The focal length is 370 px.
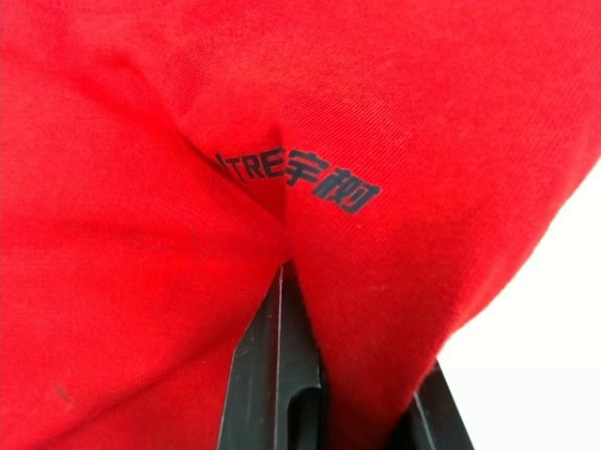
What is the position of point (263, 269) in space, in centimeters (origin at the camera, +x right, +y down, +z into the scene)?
(-0.9, 1.2, 9.1)

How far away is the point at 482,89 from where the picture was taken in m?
0.061

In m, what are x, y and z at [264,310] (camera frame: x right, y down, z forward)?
(-0.006, 0.016, 0.065)

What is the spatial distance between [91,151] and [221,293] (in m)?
0.051

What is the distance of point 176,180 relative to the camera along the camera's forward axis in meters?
0.093

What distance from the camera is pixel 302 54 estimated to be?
71mm

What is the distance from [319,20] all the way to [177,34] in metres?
0.034

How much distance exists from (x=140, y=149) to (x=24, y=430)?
2.98 inches

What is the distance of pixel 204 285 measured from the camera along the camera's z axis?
94mm

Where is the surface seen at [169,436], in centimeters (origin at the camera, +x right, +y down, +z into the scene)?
(-3.1, 5.1, 8.7)

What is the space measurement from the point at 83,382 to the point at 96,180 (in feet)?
0.167

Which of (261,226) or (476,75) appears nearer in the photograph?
(476,75)

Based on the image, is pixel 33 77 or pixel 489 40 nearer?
pixel 489 40

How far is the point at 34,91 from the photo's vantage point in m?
0.100

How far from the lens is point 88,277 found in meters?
0.096

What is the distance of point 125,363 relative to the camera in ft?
0.293

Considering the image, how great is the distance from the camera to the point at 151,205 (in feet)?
0.305

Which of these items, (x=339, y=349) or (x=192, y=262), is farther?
(x=192, y=262)

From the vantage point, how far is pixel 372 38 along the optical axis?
6.8 centimetres

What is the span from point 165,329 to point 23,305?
40mm

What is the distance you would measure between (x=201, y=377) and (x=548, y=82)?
3.67 inches
